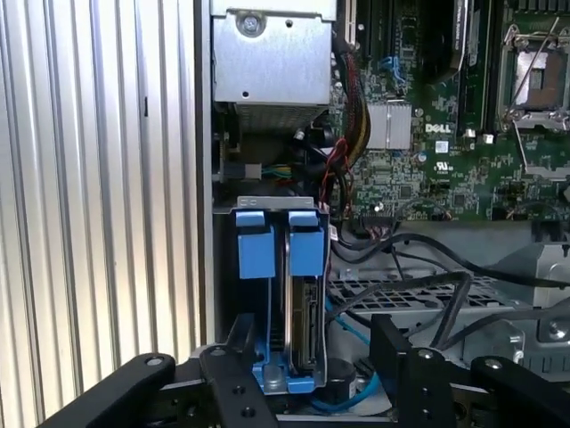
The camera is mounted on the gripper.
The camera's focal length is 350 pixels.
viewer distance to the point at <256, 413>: 8 centimetres
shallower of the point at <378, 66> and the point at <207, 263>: The point at <207, 263>
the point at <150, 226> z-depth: 34 centimetres
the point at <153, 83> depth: 33 centimetres
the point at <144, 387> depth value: 9 centimetres
